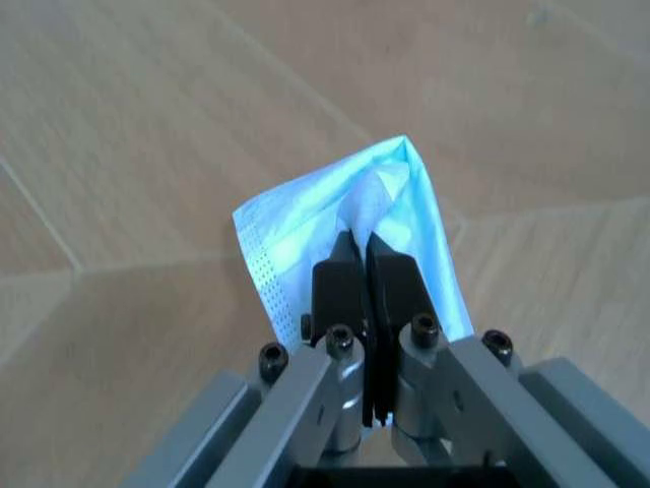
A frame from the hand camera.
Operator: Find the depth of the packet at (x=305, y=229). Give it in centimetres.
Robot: About 15.2 centimetres
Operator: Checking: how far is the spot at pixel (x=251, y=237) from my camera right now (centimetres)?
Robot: About 15.2 centimetres
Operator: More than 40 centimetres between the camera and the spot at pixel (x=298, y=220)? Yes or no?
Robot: No
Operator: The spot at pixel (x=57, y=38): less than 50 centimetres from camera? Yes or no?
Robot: Yes
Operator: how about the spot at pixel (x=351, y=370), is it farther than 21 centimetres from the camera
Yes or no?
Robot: No
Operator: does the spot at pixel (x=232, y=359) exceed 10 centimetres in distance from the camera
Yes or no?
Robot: Yes
